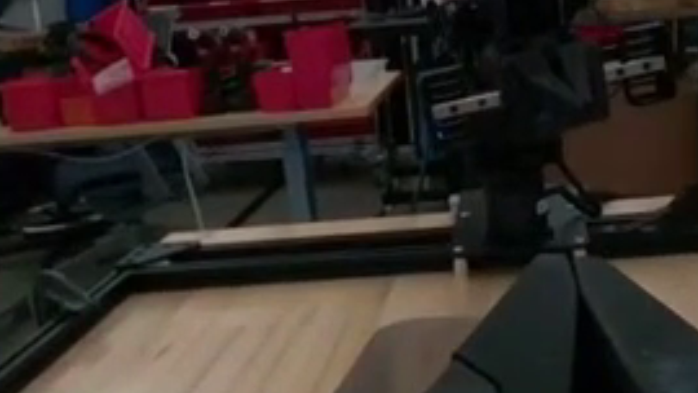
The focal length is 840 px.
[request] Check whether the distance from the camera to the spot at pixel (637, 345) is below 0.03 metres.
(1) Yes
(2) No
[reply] 2
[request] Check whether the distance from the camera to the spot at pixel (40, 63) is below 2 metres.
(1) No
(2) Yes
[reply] 1
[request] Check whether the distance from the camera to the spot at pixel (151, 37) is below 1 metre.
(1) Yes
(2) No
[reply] 2
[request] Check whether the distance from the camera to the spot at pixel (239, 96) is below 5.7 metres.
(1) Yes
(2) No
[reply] 1
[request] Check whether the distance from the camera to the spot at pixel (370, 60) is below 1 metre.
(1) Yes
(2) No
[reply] 2
